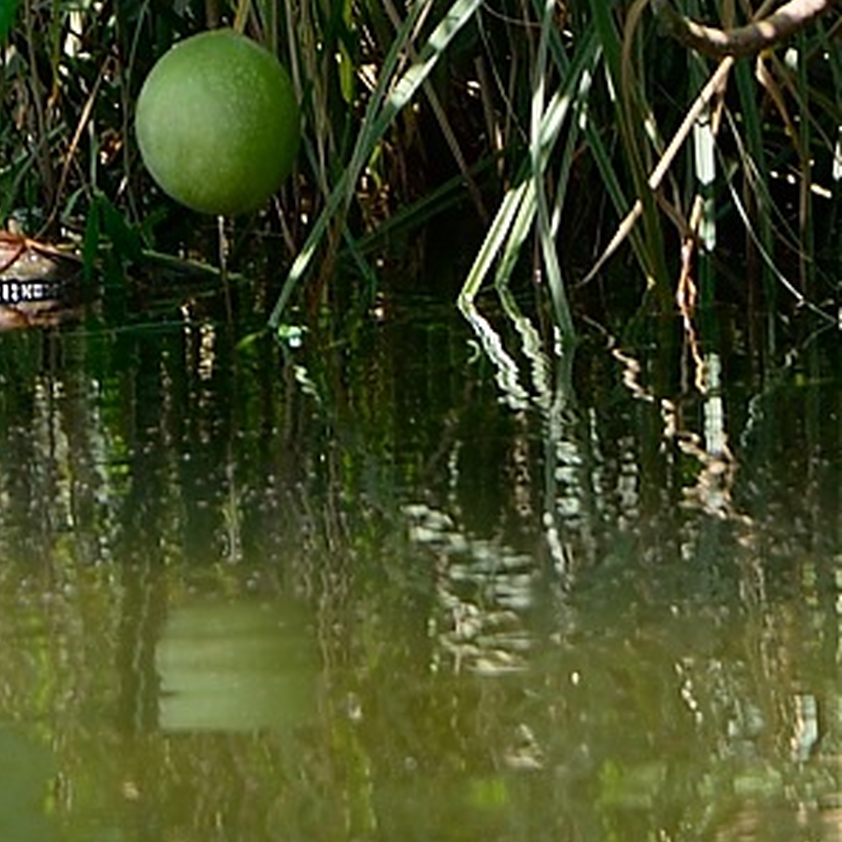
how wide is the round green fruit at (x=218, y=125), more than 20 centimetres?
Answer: No.
